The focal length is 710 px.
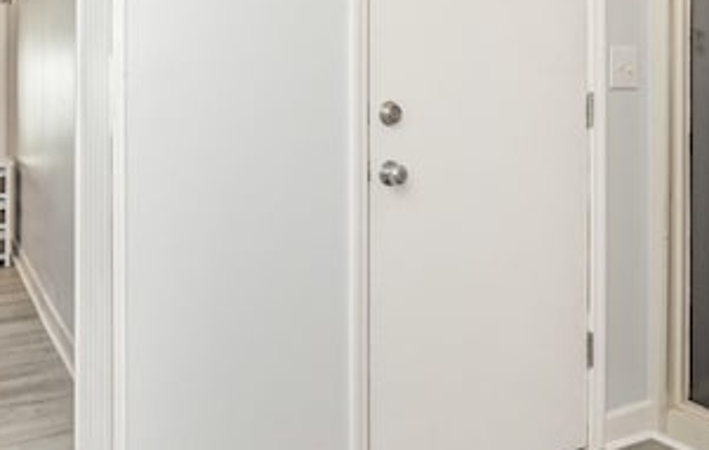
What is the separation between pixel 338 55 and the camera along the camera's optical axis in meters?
1.73

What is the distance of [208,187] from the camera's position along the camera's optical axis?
1604 mm

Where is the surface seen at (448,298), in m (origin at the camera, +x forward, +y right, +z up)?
(2.07, 0.25, -0.19)

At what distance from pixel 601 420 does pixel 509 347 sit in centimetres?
46

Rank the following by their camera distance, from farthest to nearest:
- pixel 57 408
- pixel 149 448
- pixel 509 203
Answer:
1. pixel 57 408
2. pixel 509 203
3. pixel 149 448

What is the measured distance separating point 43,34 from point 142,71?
2.38 m

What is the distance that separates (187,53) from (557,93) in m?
1.20

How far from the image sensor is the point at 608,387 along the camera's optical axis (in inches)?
97.0

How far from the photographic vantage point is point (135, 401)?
1.58 meters

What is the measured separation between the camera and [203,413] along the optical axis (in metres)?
1.67

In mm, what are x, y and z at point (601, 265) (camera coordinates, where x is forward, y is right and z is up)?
(2373, 763, -110)

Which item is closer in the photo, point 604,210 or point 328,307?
point 328,307

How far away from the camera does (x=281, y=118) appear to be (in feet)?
5.50

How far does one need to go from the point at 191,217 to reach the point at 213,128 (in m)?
0.21

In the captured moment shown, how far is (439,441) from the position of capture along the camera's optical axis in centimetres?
210

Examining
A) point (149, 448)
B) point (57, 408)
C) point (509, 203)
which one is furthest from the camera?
point (57, 408)

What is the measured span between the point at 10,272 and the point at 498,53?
3567 mm

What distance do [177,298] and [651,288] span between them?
165 cm

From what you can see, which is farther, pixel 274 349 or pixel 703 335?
pixel 703 335

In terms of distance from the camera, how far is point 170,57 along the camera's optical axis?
4.94ft

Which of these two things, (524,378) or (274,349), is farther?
(524,378)

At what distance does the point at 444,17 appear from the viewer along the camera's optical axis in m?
1.93

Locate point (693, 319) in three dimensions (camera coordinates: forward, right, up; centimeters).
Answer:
(253, 109, -29)
